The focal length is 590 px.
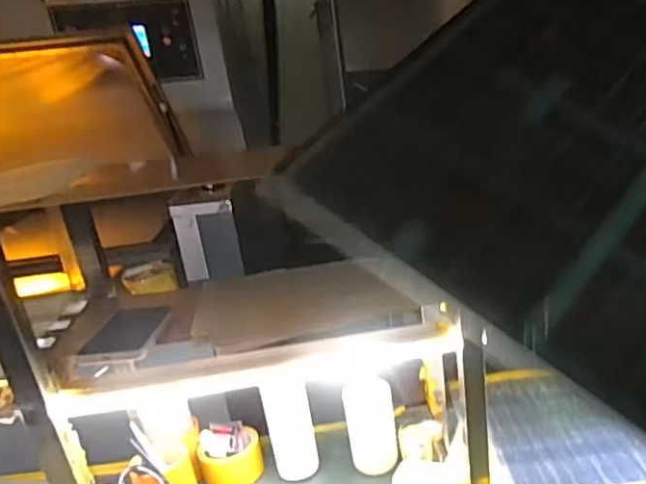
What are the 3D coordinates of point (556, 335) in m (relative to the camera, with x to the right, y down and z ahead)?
(0.152, 0.060, 0.361)

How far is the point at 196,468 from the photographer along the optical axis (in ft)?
3.00

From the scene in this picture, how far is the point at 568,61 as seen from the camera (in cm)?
49.0

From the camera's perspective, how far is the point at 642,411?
1.065ft

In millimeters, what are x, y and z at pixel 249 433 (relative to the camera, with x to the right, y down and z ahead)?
(-113, 310, 952)

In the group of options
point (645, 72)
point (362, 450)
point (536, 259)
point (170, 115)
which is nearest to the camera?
point (536, 259)

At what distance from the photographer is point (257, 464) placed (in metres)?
0.94

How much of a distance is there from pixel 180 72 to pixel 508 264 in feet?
6.44

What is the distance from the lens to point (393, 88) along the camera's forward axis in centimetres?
49.0

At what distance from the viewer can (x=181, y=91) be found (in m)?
2.17

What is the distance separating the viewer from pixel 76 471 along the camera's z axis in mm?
704

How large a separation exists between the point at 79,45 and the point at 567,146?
184.9cm

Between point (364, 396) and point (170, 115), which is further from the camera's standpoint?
point (170, 115)

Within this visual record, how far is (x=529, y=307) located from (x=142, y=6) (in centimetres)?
201.9

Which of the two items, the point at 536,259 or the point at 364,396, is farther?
the point at 364,396

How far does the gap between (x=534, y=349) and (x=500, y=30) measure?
294 millimetres

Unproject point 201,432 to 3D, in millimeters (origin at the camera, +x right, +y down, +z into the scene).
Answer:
(-183, 299, 931)

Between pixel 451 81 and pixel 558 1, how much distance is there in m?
0.14

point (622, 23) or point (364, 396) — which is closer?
point (622, 23)

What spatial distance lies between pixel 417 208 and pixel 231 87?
1919mm

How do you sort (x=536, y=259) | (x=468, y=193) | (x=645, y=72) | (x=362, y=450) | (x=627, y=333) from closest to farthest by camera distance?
(x=627, y=333), (x=536, y=259), (x=468, y=193), (x=645, y=72), (x=362, y=450)

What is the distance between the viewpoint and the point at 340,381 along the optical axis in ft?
3.08

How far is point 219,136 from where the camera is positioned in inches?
87.02
